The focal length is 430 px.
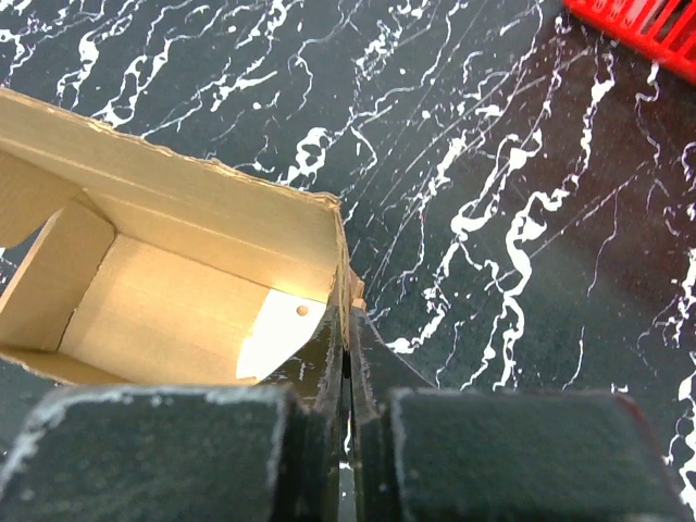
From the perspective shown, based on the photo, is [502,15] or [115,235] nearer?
[115,235]

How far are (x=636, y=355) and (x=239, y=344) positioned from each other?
258mm

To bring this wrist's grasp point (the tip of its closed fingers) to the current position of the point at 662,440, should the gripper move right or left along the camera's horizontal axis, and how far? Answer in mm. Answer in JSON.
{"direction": "right", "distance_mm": 25}

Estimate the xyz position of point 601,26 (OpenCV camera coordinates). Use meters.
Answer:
(0.222, -0.213, 0.375)

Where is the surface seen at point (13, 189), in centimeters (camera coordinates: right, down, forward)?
(-15.9, -3.6, 19.7)

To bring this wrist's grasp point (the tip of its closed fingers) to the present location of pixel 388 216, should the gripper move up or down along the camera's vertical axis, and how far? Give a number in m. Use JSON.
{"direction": "up", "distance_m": 0.054}

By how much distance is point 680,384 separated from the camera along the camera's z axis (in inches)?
10.58

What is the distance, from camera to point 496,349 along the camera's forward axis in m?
0.274

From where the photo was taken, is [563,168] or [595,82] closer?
[563,168]

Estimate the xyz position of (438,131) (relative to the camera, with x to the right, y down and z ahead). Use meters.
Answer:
(0.069, -0.107, 0.337)

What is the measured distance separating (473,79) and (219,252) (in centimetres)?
25.7

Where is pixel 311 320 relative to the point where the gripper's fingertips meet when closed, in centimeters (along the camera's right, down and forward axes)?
(-2.5, 1.6, 12.8)

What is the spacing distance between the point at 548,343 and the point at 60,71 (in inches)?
17.01

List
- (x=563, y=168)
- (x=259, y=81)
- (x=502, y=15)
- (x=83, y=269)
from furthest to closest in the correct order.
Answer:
1. (x=502, y=15)
2. (x=259, y=81)
3. (x=563, y=168)
4. (x=83, y=269)

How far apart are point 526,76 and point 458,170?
118 mm

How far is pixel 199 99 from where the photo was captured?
34.2cm

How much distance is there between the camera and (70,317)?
273 millimetres

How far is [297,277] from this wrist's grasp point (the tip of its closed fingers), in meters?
0.107

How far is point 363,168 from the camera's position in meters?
0.322

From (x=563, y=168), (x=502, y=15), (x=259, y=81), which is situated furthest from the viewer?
(x=502, y=15)

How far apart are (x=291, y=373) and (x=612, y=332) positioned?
0.268 m

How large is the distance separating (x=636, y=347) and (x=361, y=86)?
28.0 centimetres

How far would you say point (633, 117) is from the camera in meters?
0.348

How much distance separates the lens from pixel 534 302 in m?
0.286

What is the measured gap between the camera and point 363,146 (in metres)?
0.329

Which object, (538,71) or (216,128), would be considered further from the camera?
(538,71)

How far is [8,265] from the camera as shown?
0.286 metres
